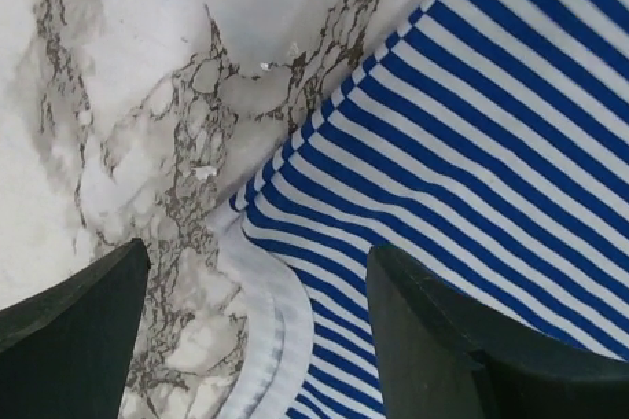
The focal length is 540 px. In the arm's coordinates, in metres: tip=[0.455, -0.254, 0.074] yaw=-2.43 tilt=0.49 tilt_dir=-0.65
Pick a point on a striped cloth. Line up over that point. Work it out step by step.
Striped cloth: at (523, 140)
Where the gripper would land: (280, 186)
Gap right in the image ≈ 0.082 m
Gap up in the image ≈ 0.020 m
Image right, in the arm's axes = (cos(yaw), sin(yaw)) = (cos(-2.43), sin(-2.43)) = (-0.757, -0.653)
Image up, in the arm's axes = (-sin(yaw), cos(yaw)) = (0.653, -0.757)
Move = gap right * image right + gap up * image up = 0.082 * (-0.757, -0.653) + 0.020 * (0.653, -0.757) = (-0.049, -0.069) m
Target = tip + move = (0.455, -0.254) + (-0.049, -0.069) = (0.406, -0.323) m
Length of the move = sqrt((-0.049)^2 + (-0.069)^2) = 0.085 m
Lined up to begin with (within 0.02 m)? 0.085 >= 0.02, so no
